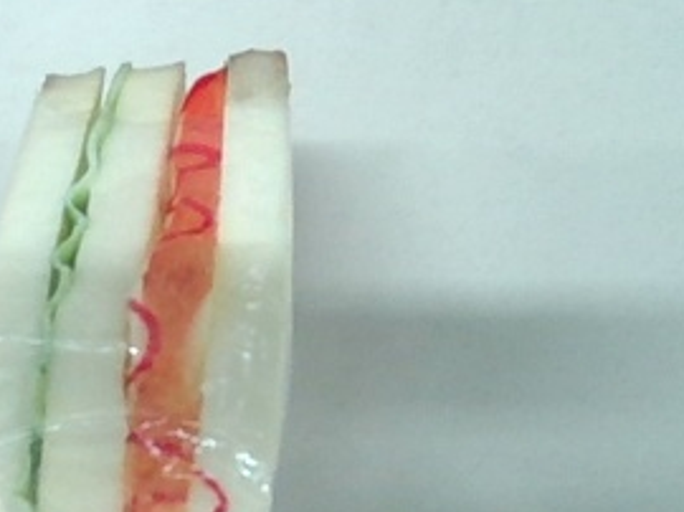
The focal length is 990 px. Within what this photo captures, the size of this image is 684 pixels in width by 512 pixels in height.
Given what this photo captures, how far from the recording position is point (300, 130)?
0.266 meters

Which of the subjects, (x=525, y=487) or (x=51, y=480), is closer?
(x=51, y=480)

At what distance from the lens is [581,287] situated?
0.279 meters

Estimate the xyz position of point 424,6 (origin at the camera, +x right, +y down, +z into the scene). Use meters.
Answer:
(0.020, -0.063, 0.266)

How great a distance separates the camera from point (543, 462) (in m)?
0.284

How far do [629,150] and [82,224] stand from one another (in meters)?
0.169

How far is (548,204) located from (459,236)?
0.025m

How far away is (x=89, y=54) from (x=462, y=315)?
12.2 cm

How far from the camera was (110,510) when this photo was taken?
12.7 centimetres

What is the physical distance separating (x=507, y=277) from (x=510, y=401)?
0.114ft

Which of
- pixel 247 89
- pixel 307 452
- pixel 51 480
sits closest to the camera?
pixel 51 480

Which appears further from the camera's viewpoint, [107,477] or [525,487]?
[525,487]

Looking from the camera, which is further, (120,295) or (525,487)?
(525,487)

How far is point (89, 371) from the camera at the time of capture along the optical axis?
0.452ft

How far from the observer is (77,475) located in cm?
13.0

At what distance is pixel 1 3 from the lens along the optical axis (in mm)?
254

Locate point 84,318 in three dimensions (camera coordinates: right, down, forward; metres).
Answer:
(-0.038, 0.009, 0.143)

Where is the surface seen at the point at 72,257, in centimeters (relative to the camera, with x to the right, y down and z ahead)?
(-4.2, 0.0, 15.1)

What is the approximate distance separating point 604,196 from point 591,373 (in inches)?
1.90

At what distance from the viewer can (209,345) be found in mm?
142

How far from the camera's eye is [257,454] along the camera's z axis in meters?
0.138

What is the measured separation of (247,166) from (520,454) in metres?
0.153

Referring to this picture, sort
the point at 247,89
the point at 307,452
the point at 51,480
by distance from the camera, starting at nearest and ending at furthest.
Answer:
the point at 51,480 < the point at 247,89 < the point at 307,452
